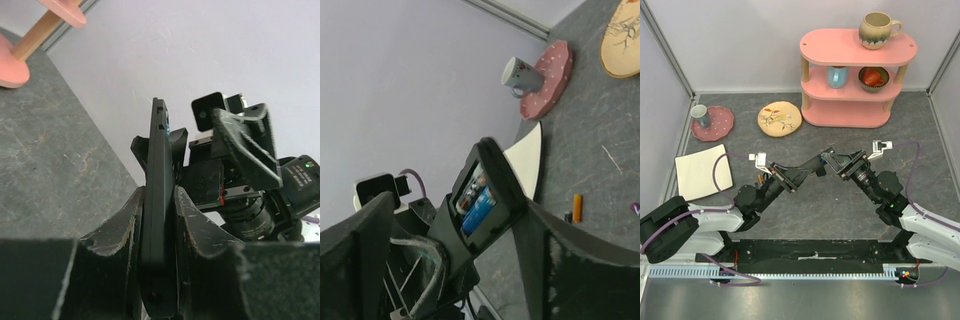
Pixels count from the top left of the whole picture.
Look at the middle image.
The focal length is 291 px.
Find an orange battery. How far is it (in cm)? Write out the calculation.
Location: (576, 207)
Opposite edges: (577, 193), (577, 222)
Apparent size = 222 − 193 = 29 px
Real size ≈ 4.4 cm
Distance from the camera = focal length × real size ÷ apparent size = 291 × 4.4 ÷ 29 = 44.2 cm
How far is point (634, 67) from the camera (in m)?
0.407
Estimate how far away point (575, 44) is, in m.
0.638
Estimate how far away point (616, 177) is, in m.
0.389
